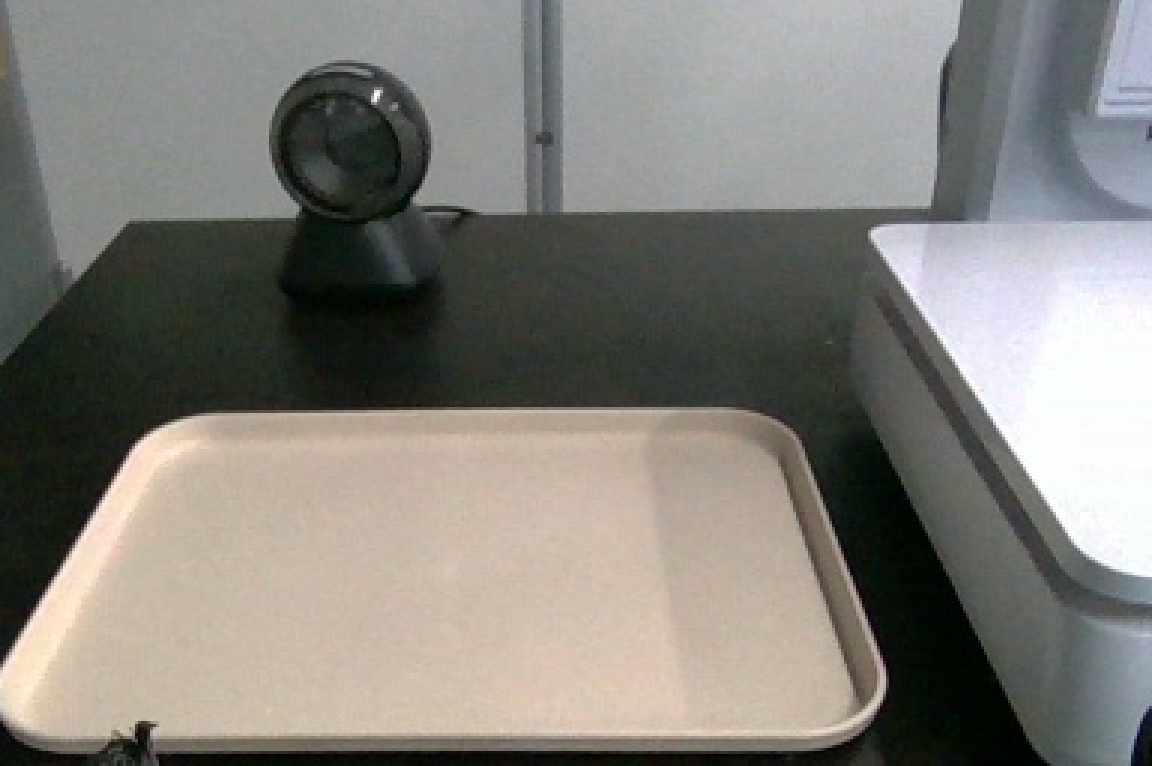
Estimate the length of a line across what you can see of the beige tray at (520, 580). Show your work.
Physical size ≈ 30.8 cm
Edges: (55, 580), (848, 580)
Size in pixels = 848 - 55 = 793 px
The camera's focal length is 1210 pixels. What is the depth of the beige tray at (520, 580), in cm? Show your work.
Depth = focal length × physical size / size in pixels = 1210 × 30.8 / 793 = 47.0 cm
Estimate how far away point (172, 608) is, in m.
0.47
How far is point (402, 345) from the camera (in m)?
0.68
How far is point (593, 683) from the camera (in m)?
0.43
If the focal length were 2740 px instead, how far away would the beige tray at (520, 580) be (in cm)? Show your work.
Depth = focal length × physical size / size in pixels = 2740 × 30.8 / 793 = 106.4 cm
